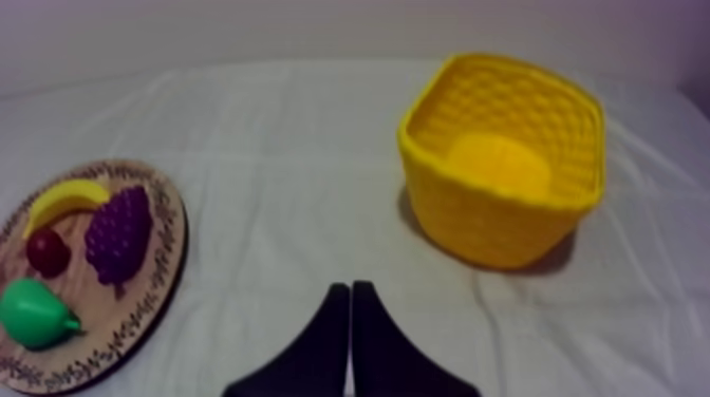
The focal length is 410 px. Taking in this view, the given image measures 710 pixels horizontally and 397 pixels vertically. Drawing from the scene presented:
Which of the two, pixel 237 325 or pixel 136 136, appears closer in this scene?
pixel 237 325

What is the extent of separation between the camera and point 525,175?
0.438 m

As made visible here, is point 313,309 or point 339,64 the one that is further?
point 339,64

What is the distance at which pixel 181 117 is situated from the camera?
51.8cm

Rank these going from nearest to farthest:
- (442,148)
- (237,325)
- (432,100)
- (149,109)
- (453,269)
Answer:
(237,325), (453,269), (432,100), (442,148), (149,109)

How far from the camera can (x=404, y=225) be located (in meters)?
0.395

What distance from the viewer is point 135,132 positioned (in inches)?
19.70

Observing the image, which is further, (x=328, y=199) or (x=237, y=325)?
(x=328, y=199)

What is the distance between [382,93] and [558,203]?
1.080ft

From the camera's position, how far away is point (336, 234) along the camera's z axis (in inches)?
15.20

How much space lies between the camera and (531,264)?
36.3 cm

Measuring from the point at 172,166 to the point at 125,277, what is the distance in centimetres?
16.6

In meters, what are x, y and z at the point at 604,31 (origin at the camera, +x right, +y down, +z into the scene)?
(0.397, -0.282, 0.559)

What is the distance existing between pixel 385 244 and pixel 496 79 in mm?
225

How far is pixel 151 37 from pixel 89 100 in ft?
0.499

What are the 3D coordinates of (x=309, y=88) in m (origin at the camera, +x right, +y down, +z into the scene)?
(-0.081, -0.157, 0.558)

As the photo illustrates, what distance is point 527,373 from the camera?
0.958 feet

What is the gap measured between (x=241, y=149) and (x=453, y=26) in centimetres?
36.5

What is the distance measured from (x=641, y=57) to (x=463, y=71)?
43.1 cm

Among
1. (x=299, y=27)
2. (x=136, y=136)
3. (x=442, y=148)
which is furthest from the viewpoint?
(x=299, y=27)

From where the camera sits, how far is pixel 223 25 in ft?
1.873

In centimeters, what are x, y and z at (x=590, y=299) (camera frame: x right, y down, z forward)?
(20.8, 9.3, 33.4)

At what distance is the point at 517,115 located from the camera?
17.78 inches
